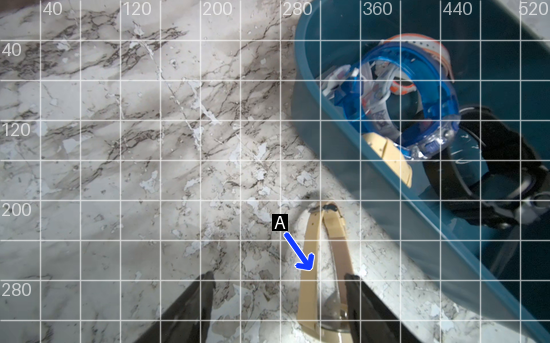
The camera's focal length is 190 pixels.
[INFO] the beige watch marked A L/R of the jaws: right
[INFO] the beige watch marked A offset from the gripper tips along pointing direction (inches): 0.8
